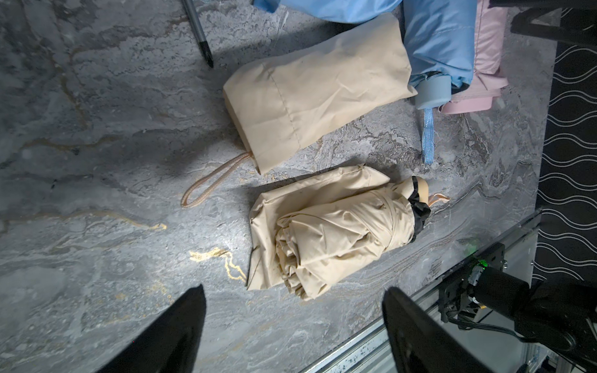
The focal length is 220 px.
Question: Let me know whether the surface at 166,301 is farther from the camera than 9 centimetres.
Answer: yes

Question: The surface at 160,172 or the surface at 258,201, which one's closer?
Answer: surface at 160,172

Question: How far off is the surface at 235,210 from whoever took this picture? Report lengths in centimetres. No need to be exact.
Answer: 19

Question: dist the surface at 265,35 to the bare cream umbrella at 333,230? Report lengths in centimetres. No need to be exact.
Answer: 16

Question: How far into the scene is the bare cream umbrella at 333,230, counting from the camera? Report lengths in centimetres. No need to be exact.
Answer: 18

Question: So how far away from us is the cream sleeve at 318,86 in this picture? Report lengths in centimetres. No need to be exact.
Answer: 15

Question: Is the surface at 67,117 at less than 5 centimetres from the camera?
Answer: no

